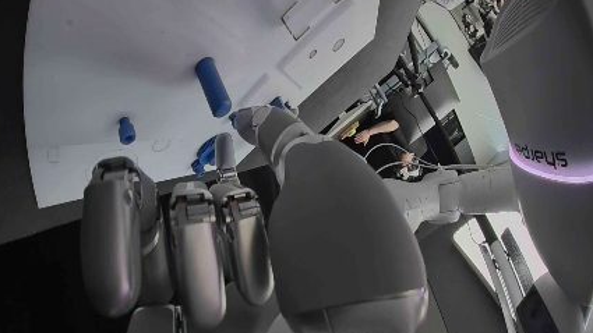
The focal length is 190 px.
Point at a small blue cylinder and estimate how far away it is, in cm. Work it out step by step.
Pixel: (216, 95)
Edge pixels: (202, 60), (224, 115)
Span in pixels = sqrt((224 - 202)^2 + (115 - 60)^2) = 59 px
Physical span: about 4.1 cm
Distance from the camera = focal length * physical span / span in pixels = 190 * 4.1 / 59 = 13.2 cm
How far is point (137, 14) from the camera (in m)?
0.072
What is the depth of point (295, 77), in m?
0.263
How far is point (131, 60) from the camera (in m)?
0.090
